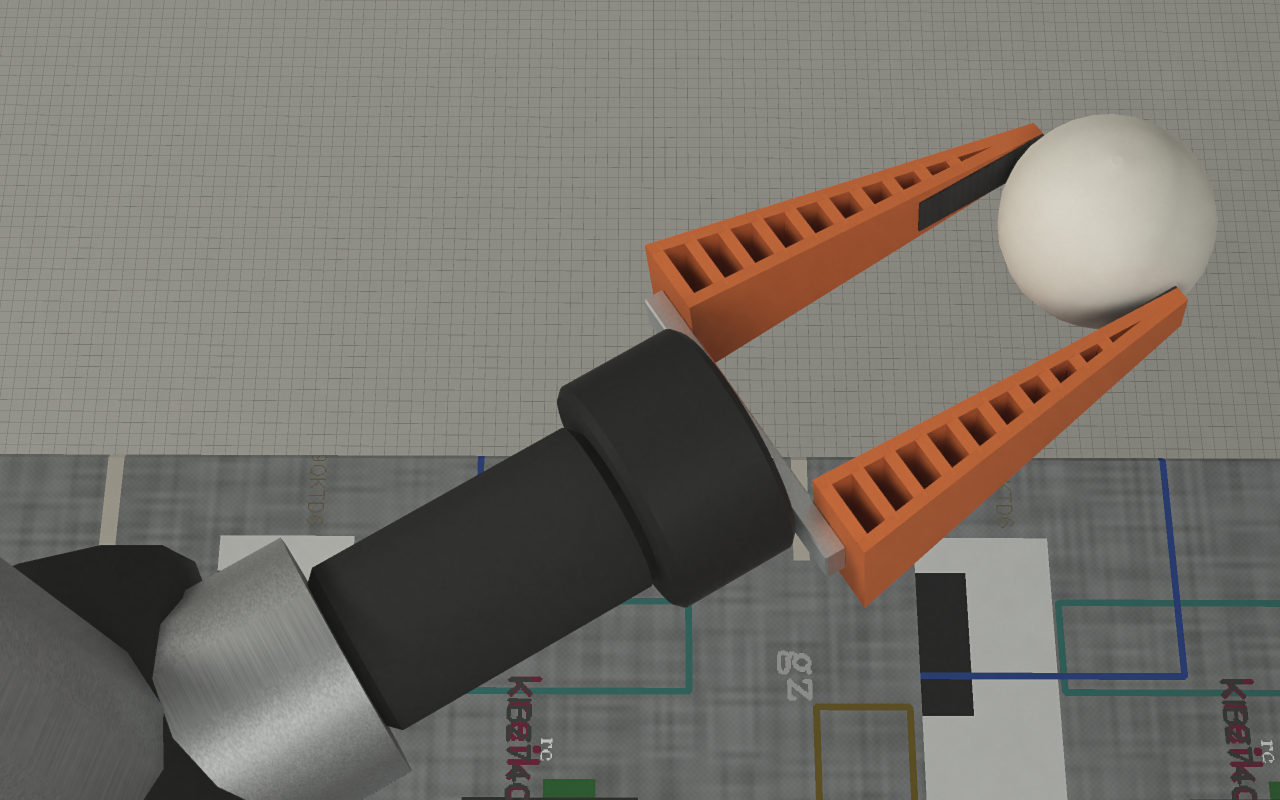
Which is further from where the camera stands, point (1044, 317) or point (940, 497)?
point (1044, 317)

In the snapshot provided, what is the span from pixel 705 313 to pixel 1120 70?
1.143m

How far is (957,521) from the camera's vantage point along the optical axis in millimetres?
514

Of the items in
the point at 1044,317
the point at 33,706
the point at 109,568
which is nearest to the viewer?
the point at 33,706

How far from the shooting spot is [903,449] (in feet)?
1.633

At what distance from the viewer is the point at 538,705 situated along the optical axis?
760 millimetres

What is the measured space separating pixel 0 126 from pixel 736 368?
59.8 cm

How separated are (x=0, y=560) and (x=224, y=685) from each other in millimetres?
69

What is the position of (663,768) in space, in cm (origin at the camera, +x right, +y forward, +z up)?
(0.9, 75.1, -13.6)

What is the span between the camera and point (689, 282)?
0.545m

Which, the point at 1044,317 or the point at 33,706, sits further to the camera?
the point at 1044,317

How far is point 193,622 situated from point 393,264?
3.466 feet

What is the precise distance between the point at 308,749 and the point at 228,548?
326mm

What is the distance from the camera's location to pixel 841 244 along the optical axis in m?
0.534

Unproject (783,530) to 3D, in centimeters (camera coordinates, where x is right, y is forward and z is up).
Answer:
(3.5, 50.0, -3.2)

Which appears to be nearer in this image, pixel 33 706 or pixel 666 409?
pixel 33 706

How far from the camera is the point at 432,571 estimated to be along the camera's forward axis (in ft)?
1.587

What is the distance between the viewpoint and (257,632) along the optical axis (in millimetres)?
470

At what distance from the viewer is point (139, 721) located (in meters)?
0.449

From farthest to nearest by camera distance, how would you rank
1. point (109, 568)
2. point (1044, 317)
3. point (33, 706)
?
point (1044, 317) > point (109, 568) > point (33, 706)

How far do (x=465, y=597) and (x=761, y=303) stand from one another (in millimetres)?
116

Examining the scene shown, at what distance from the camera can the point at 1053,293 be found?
526 millimetres

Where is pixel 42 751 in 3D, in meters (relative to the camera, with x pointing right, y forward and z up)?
(-0.121, 0.412, -0.071)
